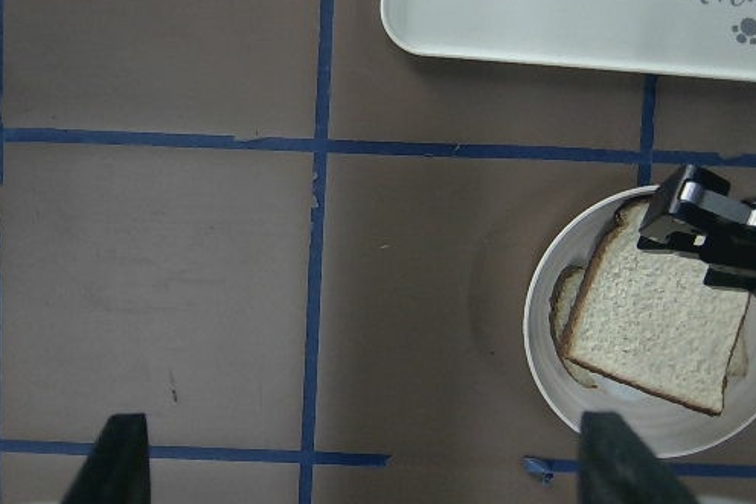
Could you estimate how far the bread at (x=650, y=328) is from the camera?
488 mm
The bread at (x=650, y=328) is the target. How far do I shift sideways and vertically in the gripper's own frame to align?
225 mm to the right / 83 mm down
